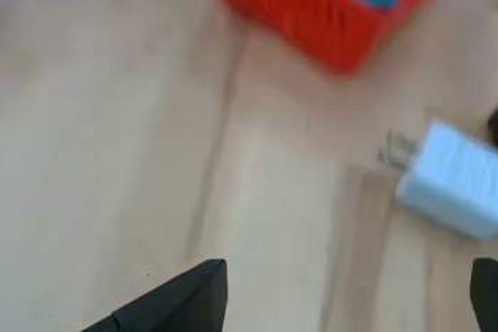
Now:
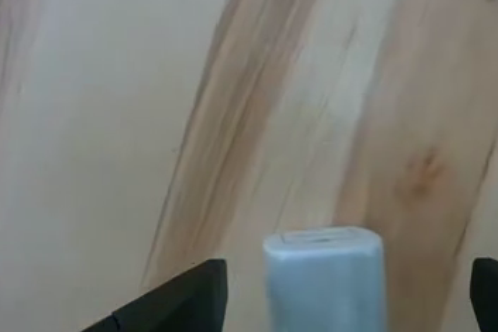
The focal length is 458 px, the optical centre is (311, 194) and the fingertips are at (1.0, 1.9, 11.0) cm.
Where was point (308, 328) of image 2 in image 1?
out of view
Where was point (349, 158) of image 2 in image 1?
out of view
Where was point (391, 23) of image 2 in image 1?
[425, 308]
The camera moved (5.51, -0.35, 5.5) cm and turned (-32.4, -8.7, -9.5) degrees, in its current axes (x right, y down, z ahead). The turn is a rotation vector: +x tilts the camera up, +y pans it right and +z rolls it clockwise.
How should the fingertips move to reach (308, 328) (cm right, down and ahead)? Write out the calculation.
In image 1: out of view, so can't triangulate
Depth by eye ≈ 10.0 cm
Right of the camera = (x - centre x) * depth / focal length = (308 - 311) * 10.0 / 458 = -0.1 cm
Down from the camera = (y - centre y) * depth / focal length = (328 - 194) * 10.0 / 458 = 2.9 cm
From the fingertips = (right, down, depth) - fingertips = (-0.1, 2.9, 10.0) - (1.0, 1.9, 11.0) = (-1.1, 1.0, -1.0) cm
Between the fingers? yes
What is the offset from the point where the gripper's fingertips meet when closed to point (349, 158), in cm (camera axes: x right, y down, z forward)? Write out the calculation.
In image 1: out of view, so can't triangulate
Depth by eye ≈ 12.8 cm
Right of the camera = (x - centre x) * depth / focal length = (349 - 311) * 12.8 / 458 = 1.1 cm
Down from the camera = (y - centre y) * depth / focal length = (158 - 194) * 12.8 / 458 = -1.0 cm
From the fingertips = (right, down, depth) - fingertips = (1.1, -1.0, 12.8) - (1.0, 1.9, 11.0) = (0.1, -2.9, 1.8) cm
Between the fingers? no
